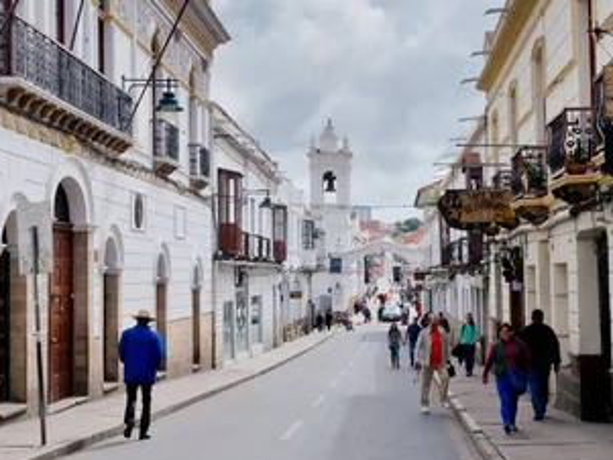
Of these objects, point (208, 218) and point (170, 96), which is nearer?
point (170, 96)

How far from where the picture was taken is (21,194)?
16.4 meters

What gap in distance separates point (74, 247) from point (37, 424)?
465 centimetres

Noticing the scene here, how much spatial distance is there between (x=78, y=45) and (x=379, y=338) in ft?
128

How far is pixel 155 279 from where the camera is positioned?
1008 inches

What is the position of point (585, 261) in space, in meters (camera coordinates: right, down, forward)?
(4.14, 0.47, 16.55)

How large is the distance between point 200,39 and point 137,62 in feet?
24.9

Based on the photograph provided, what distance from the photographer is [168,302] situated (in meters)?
26.4

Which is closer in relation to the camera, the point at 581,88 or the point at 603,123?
the point at 603,123

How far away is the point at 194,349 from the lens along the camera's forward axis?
30.3 m

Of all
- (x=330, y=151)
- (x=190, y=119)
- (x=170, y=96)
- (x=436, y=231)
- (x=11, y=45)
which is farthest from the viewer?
(x=330, y=151)

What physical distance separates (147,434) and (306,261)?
170ft

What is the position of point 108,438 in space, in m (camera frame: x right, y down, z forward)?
(-2.64, 2.80, 15.22)

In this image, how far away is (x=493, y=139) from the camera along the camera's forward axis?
2928 centimetres

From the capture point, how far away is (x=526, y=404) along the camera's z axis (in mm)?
19288

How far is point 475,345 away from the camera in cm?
2998

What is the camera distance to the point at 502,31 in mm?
23735

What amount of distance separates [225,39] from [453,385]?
13681mm

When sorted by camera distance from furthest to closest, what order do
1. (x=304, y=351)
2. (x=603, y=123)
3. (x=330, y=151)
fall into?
(x=330, y=151) → (x=304, y=351) → (x=603, y=123)

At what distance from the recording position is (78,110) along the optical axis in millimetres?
18210

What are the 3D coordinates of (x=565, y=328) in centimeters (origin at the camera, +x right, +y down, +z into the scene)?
(427, 163, 1845)

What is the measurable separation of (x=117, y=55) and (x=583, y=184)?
1119 centimetres

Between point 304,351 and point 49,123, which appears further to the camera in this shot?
point 304,351
